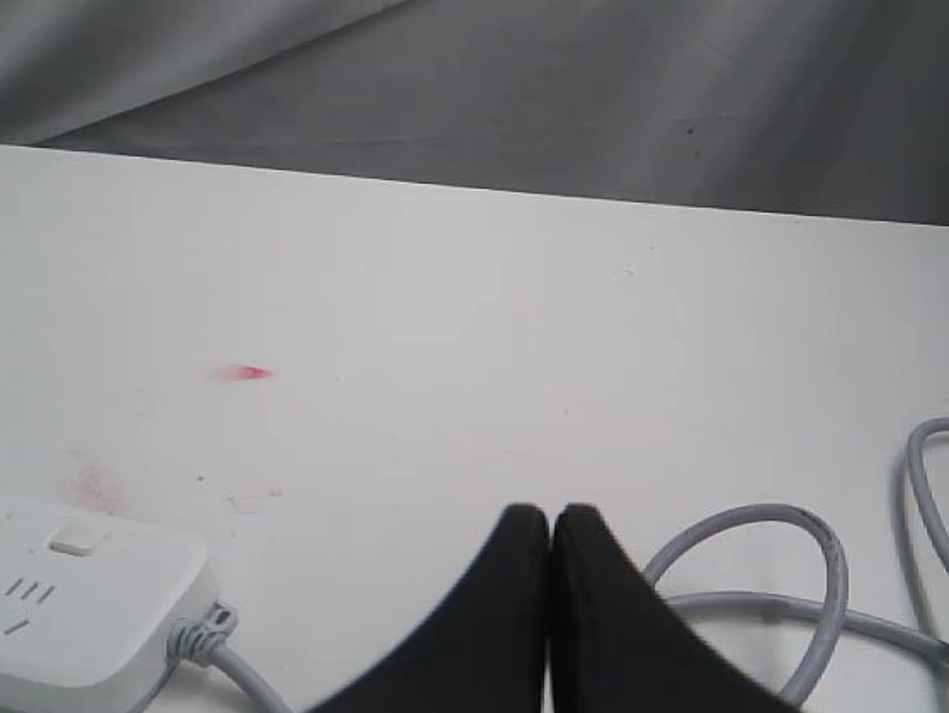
Query: How far must the arm move sideways so the gripper is aligned with the power strip seen at [96, 587]?
Result: 15.3 centimeters left
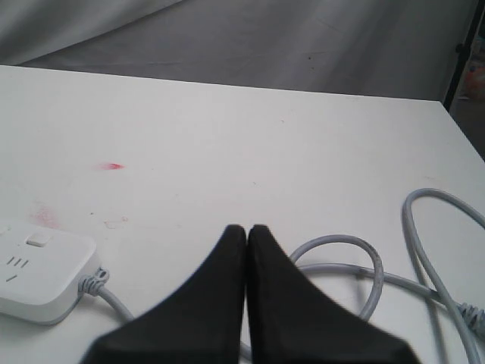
Query: How far must the arm move sideways so the gripper is aligned with the power strip seen at [44, 261]?
Result: 15.4 centimeters left
